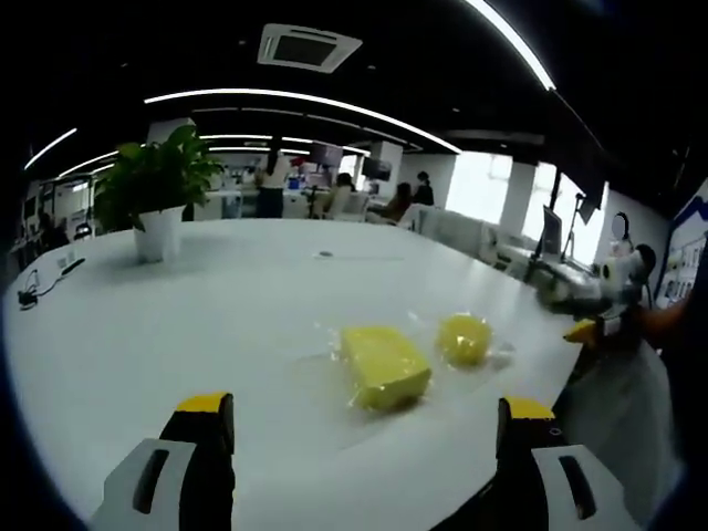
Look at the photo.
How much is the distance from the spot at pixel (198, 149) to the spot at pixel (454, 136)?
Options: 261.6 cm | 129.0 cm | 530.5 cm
530.5 cm
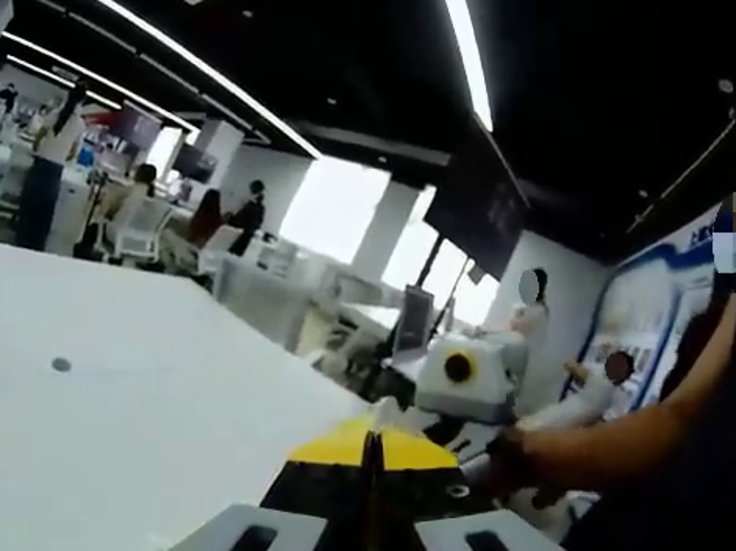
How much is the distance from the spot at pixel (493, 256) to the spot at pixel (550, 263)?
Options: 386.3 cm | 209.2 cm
386.3 cm
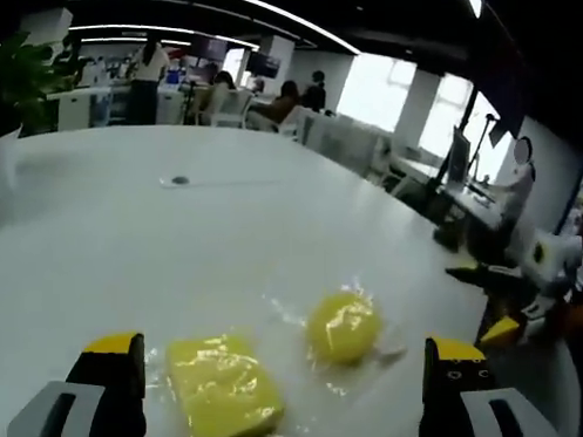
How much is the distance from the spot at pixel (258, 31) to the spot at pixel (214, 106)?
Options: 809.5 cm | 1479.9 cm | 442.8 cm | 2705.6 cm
442.8 cm
